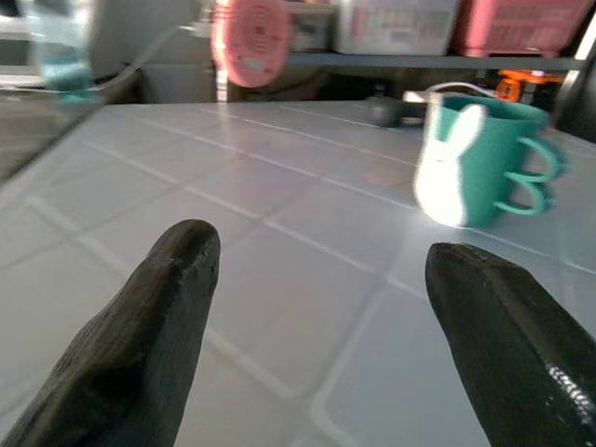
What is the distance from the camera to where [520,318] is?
0.216 ft

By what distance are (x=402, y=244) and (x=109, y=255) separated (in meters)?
0.216

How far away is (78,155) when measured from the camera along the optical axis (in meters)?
0.446

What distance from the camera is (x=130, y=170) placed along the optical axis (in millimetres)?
405

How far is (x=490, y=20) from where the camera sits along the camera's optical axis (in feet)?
2.308

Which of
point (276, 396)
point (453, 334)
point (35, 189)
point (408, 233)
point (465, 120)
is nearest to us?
point (453, 334)

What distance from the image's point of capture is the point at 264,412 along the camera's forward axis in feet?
0.541

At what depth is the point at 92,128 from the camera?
1.801 ft

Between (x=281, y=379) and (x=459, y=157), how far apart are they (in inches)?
7.78

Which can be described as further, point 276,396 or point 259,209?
point 259,209

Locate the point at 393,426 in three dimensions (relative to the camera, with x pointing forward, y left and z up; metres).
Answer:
(0.160, -0.040, -0.088)

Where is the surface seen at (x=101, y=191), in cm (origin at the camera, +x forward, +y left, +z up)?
(35.9, 19.1, 2.9)

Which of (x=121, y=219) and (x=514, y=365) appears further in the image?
(x=121, y=219)

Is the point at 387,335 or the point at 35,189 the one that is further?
the point at 35,189

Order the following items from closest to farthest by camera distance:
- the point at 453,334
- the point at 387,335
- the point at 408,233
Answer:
the point at 453,334, the point at 387,335, the point at 408,233

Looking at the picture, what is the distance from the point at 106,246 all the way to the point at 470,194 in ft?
0.898

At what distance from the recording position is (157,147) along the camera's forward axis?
18.67 inches

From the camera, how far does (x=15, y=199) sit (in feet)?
1.116

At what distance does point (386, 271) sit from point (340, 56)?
0.552m

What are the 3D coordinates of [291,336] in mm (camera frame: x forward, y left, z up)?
(204, 4, -62)

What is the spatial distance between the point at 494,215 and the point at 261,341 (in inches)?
8.04

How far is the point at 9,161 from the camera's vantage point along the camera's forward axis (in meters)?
0.418

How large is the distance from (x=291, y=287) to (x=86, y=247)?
158 millimetres
